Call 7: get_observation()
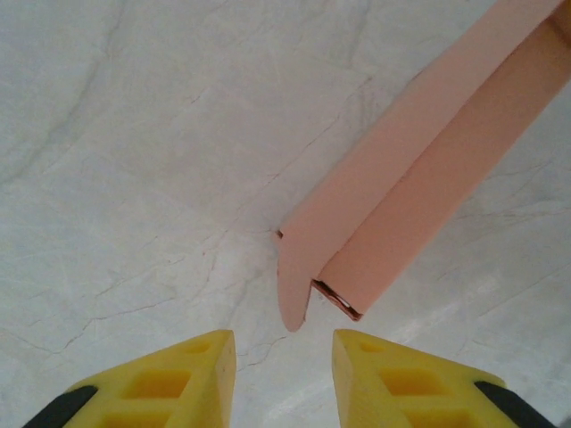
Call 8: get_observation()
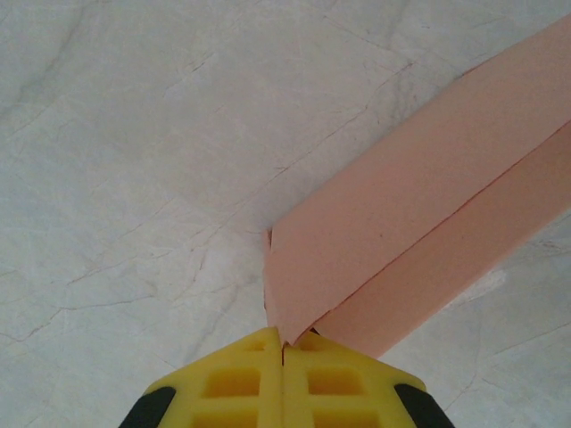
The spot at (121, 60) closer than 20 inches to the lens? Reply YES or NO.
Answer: YES
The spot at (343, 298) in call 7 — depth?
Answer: 5.8 inches
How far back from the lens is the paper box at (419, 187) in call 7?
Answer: 5.7 inches
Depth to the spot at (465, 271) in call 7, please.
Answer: 9.7 inches
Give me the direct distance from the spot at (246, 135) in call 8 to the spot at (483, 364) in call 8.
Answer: 8.1 inches
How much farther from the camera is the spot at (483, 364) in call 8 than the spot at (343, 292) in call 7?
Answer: 2.9 inches
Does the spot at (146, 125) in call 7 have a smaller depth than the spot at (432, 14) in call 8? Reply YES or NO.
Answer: NO
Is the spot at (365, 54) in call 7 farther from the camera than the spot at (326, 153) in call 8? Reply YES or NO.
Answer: YES
